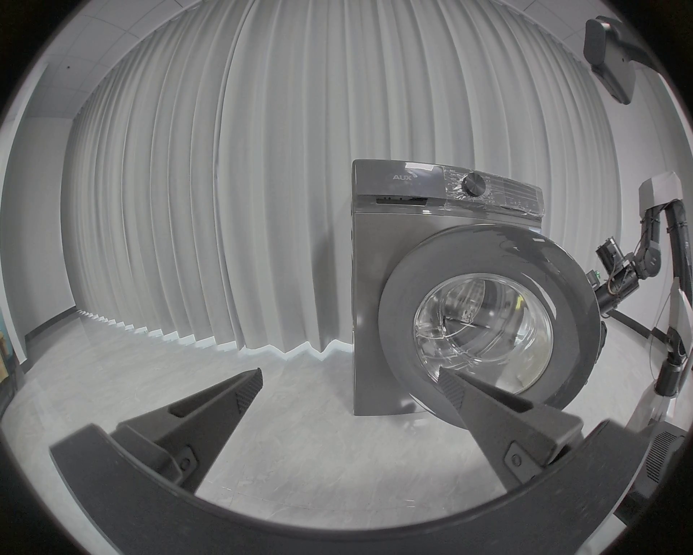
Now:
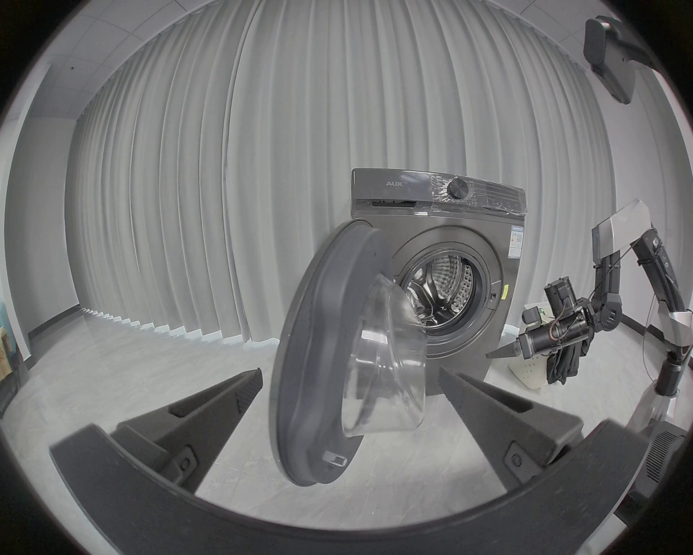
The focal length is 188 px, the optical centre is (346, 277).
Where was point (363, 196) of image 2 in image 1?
[366, 191]
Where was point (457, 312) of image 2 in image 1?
[467, 322]
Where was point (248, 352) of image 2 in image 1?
[243, 359]
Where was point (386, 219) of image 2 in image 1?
[393, 219]
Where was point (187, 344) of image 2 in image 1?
[180, 350]
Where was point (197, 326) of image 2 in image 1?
[190, 331]
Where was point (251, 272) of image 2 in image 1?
[244, 275]
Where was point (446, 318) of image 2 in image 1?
[457, 328]
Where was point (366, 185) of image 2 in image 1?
[369, 178]
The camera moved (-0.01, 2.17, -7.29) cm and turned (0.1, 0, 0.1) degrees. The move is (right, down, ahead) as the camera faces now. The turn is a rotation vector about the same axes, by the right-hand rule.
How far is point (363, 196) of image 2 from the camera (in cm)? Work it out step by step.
Match in image 1: (366, 191)
Lens distortion: small
Corrected for the turn = (366, 191) rotated by (-0.1, 0, -0.1) degrees = (366, 191)
Shift in y = 191 − 196 = -5 px, too small to triangulate
Estimated depth ≈ 46.7 cm
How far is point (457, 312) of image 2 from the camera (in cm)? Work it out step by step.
Match in image 1: (467, 322)
Lens distortion: too large to triangulate
Estimated depth ≈ 66.5 cm
